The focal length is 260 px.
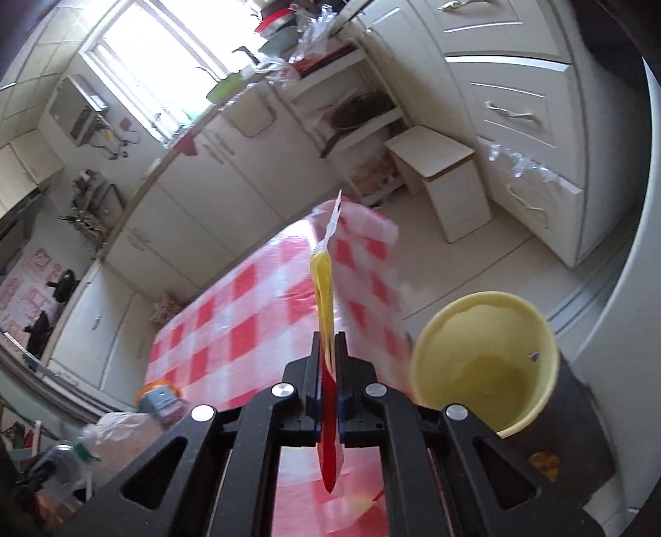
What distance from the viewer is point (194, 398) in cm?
29.8

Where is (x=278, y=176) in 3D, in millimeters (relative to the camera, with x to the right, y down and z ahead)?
(-247, -443, 1164)

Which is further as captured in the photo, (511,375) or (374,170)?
(374,170)

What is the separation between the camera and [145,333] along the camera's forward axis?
4.207 ft

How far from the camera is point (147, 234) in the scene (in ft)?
3.91

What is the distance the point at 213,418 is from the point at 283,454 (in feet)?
0.53

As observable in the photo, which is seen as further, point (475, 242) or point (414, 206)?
point (414, 206)

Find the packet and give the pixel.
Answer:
(324,299)

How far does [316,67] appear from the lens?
2.355 feet

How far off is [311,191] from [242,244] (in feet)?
1.59

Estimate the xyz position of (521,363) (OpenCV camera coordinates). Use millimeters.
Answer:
(318, 155, 318)

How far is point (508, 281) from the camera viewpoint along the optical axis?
55.7 cm

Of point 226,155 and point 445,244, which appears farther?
point 226,155

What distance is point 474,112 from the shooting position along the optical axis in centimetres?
44.7

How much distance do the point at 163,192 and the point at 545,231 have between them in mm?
1535

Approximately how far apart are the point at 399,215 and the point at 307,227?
664mm

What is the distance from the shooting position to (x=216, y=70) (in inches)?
46.14

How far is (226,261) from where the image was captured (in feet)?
4.67
